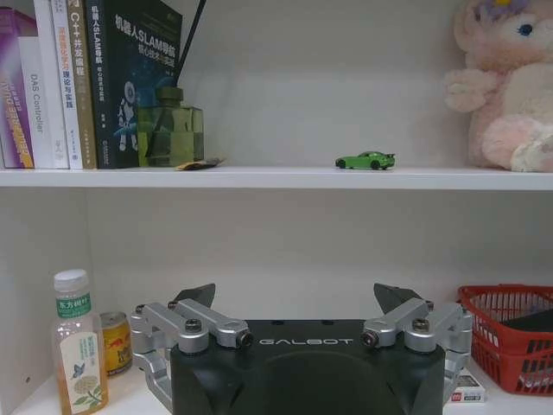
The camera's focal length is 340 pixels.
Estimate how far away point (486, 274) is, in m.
0.66
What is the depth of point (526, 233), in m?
0.64
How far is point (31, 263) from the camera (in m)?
0.52
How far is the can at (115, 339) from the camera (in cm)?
55.5
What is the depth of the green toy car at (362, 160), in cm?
45.9
